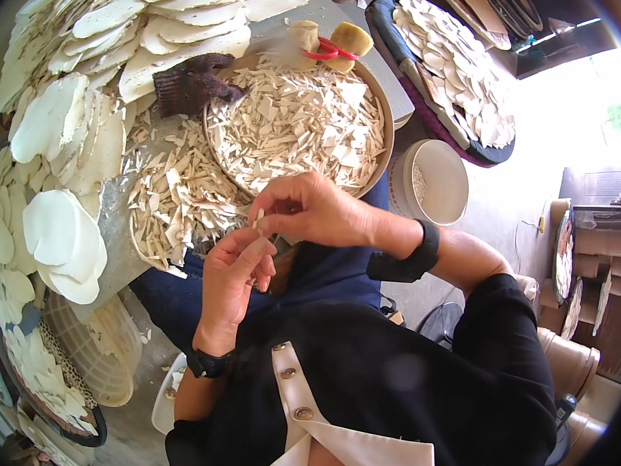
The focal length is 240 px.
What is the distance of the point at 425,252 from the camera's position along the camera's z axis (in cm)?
23.9

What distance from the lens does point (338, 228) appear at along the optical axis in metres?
0.224

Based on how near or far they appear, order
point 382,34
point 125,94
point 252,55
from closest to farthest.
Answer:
point 125,94 < point 252,55 < point 382,34

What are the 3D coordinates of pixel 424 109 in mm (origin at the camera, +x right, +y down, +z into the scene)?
(364, -381, 624)

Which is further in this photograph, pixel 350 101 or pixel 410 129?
pixel 410 129

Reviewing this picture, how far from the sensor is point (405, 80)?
60.4 centimetres

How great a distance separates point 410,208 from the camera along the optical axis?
2.309 feet

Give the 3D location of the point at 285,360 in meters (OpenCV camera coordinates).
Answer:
(-0.025, 0.138, 0.234)

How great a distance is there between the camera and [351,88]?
353mm

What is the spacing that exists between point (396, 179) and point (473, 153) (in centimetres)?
31.4

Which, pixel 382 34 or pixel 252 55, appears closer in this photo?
pixel 252 55

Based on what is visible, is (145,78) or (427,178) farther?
(427,178)

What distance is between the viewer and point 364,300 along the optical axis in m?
0.413

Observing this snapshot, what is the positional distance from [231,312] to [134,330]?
2.929 ft

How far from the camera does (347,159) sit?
367 mm

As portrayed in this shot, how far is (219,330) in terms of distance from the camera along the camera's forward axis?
246 mm

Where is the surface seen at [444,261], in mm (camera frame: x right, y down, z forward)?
(154, 33, 246)

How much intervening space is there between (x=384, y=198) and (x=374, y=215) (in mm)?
257

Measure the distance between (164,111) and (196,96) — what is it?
0.066 m

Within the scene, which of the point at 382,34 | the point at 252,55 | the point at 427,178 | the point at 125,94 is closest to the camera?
the point at 125,94

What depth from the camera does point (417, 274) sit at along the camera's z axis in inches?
10.68

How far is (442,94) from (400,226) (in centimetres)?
65.9

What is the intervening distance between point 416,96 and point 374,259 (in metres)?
0.607
